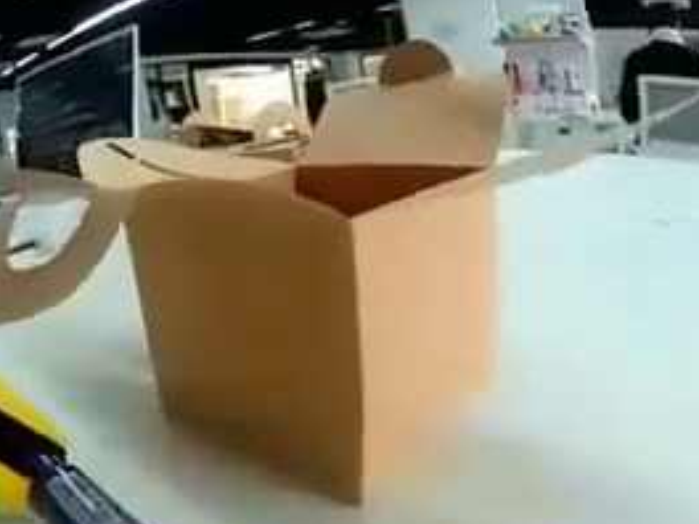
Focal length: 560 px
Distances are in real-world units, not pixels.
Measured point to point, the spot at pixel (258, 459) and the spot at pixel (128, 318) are 17.8 centimetres apart.
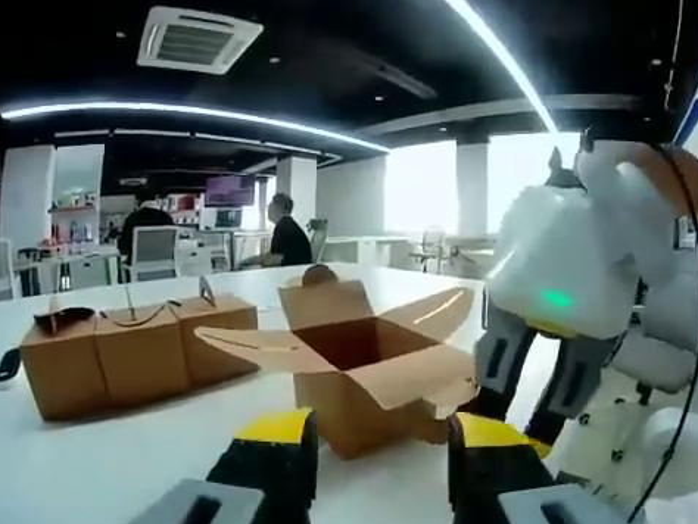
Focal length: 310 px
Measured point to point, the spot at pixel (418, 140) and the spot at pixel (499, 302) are 540.6 centimetres apart.
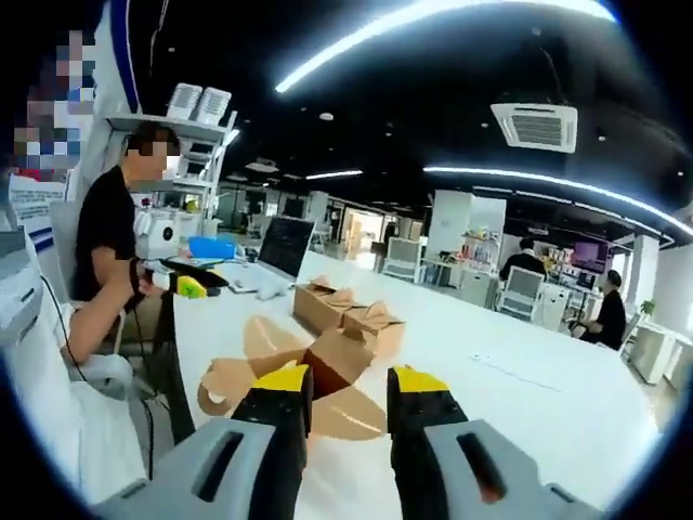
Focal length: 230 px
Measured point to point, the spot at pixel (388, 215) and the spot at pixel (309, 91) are 348.3 centimetres apart.
